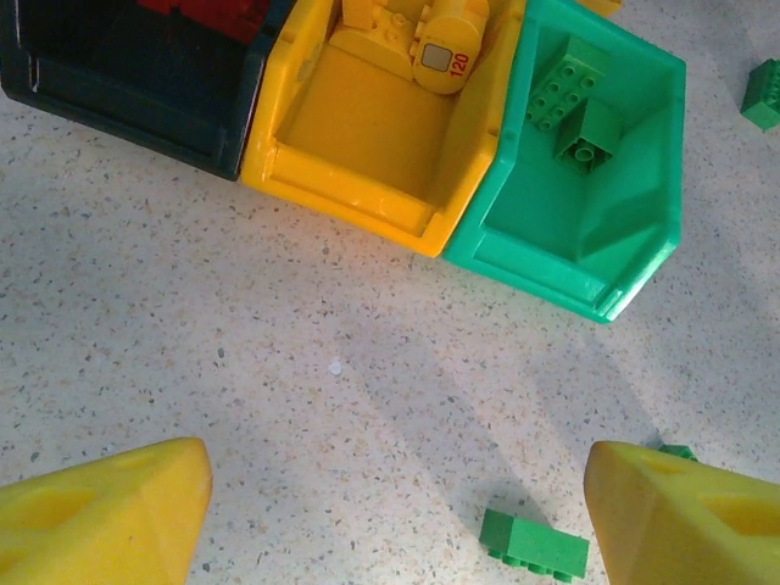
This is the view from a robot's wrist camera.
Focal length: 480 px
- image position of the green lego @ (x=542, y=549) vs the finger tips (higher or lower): lower
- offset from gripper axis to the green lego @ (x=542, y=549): 3.1 in to the right, 6.3 in down
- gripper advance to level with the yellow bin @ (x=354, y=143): 10.0 in
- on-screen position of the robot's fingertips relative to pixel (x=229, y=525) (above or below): above
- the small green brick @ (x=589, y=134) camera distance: 13.2 in
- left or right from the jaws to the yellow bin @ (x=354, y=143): left
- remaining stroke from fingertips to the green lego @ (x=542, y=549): 3.7 in
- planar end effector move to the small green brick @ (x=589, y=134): 5.3 in to the right, 0.8 in up
